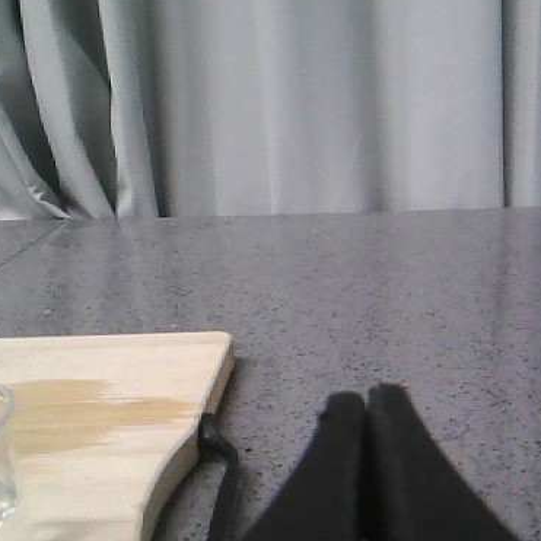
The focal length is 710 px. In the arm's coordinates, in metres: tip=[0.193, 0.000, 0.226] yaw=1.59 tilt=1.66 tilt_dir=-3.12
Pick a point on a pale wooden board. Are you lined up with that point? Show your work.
Pale wooden board: pixel (110, 404)
Spot straight below the gripper: below the picture
Error right in the picture ≈ -0.121 m
Error up in the picture ≈ 0.187 m
Picture right, in the arm's axes = (cos(yaw), sin(yaw)) = (cos(1.59), sin(1.59)) = (-0.019, 1.000)
Picture up, in the arm's axes = (-sin(yaw), cos(yaw)) = (-1.000, -0.019)
Move = error right × picture right + error up × picture up = -0.121 × (-0.019, 1.000) + 0.187 × (-1.000, -0.019) = (-0.185, -0.125) m
Target = tip + move = (0.193, 0.000) + (-0.185, -0.125) = (0.008, -0.125) m
Length of the move = √((-0.185)² + (-0.125)²) = 0.223 m
Lined up (within 0.02 m)? 0.223 ≥ 0.02, so no
